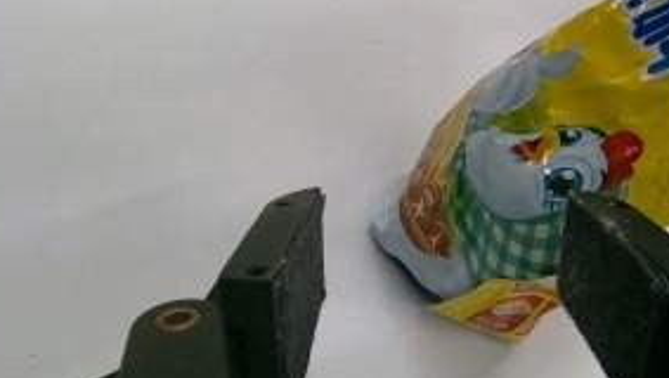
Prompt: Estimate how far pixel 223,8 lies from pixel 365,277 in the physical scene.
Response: Approximately 0.139 m.

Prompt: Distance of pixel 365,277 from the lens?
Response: Pixel 365,277 sits about 0.190 m away.

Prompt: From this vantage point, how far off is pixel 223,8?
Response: That's 0.241 m.

